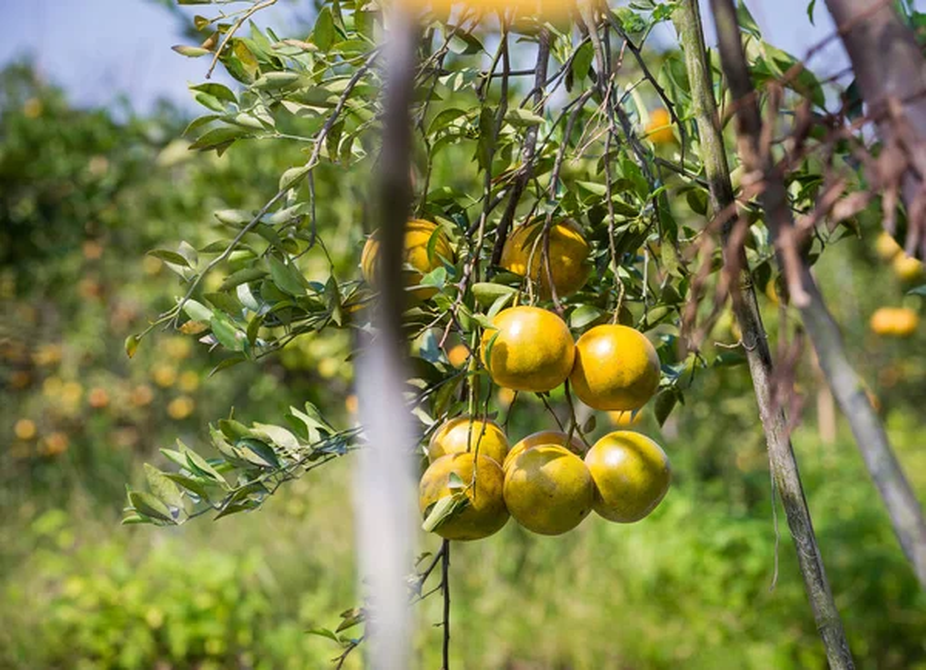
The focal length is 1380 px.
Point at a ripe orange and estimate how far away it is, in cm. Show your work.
Location: (627, 476)
Opposite edges: (625, 431), (630, 522)
Size in pixels = sqrt((630 - 625)**2 + (522 - 431)**2) = 91 px
Physical size ~ 7.0 cm
Depth = focal length * physical size / size in pixels = 1380 * 7.0 / 91 = 106.2 cm
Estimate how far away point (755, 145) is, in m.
0.747
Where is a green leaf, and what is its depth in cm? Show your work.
Location: (218, 138)
Opposite edges: (190, 147), (246, 130)
Size in pixels = sqrt((246 - 190)**2 + (147 - 130)**2) = 59 px
Physical size ~ 4.8 cm
Depth = focal length * physical size / size in pixels = 1380 * 4.8 / 59 = 112.3 cm
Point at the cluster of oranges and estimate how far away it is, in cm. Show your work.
Location: (537, 365)
Opposite edges: (510, 235), (565, 531)
Size in pixels = sqrt((565 - 510)**2 + (531 - 235)**2) = 301 px
Physical size ~ 22.9 cm
Depth = focal length * physical size / size in pixels = 1380 * 22.9 / 301 = 105.0 cm
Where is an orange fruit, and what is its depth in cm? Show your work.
Location: (615, 368)
Opposite edges: (576, 343), (655, 392)
Size in pixels = sqrt((655 - 576)**2 + (392 - 343)**2) = 93 px
Physical size ~ 7.0 cm
Depth = focal length * physical size / size in pixels = 1380 * 7.0 / 93 = 103.9 cm
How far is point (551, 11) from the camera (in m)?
1.104
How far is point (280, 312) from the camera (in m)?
1.104
